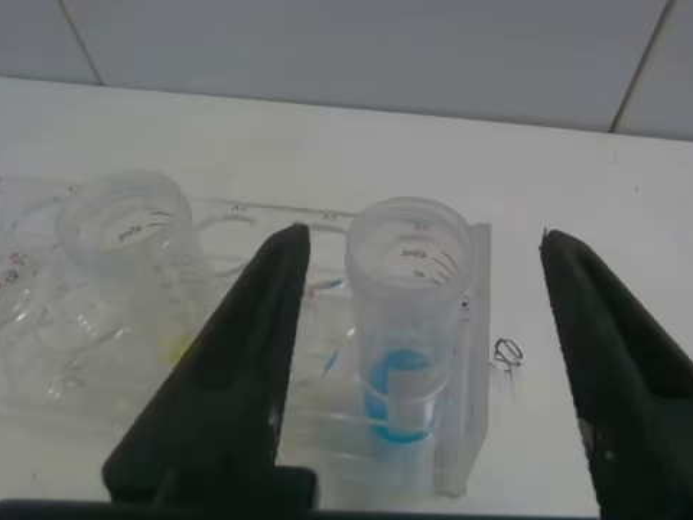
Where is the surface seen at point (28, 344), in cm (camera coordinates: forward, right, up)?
(23.3, -15.0, -4.0)

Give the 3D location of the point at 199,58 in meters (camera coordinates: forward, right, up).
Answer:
(0.356, -0.107, 0.149)

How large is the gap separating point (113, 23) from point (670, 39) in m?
0.376

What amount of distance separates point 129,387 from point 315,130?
0.690 feet

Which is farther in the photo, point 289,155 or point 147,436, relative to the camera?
point 289,155

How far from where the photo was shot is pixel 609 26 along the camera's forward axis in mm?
276

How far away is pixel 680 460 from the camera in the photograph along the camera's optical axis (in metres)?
0.066

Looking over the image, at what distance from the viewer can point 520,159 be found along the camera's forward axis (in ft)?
1.023

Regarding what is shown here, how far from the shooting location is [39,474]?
200mm

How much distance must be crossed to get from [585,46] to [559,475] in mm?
256

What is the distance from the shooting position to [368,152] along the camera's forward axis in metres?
0.325

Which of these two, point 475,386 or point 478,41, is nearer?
point 475,386

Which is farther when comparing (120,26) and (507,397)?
(120,26)

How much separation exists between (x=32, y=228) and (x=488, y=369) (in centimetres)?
27.1

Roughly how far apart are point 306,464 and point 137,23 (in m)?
0.322

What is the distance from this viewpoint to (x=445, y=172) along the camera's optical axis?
0.308 m

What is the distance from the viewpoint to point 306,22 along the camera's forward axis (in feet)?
1.043

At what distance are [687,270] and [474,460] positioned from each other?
6.59 inches

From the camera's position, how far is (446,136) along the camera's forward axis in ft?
1.088

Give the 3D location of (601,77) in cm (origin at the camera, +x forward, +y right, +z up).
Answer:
(30.0, 17.1, 12.3)

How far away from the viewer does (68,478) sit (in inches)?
7.79

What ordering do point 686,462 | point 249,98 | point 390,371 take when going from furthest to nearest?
point 249,98
point 390,371
point 686,462

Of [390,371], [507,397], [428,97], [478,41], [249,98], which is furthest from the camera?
[249,98]
